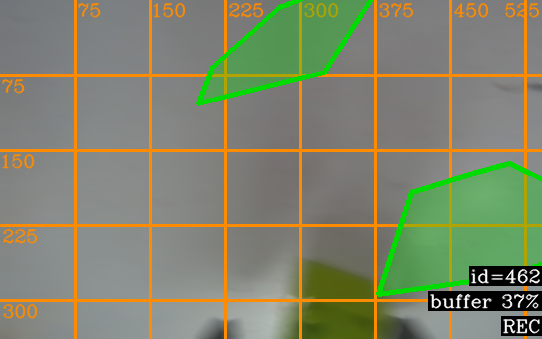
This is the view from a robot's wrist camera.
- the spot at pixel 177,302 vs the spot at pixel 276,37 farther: the spot at pixel 177,302
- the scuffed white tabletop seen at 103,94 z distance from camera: 99 millimetres
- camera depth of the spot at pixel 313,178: 91 millimetres
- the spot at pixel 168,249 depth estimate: 111 millimetres
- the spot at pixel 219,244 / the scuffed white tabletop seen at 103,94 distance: 64 millimetres
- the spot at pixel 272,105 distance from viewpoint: 87 millimetres
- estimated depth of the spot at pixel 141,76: 94 millimetres
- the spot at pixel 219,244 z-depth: 106 millimetres
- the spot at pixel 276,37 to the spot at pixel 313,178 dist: 43 millimetres
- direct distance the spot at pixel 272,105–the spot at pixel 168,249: 69 millimetres
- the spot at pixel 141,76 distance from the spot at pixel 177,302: 86 millimetres
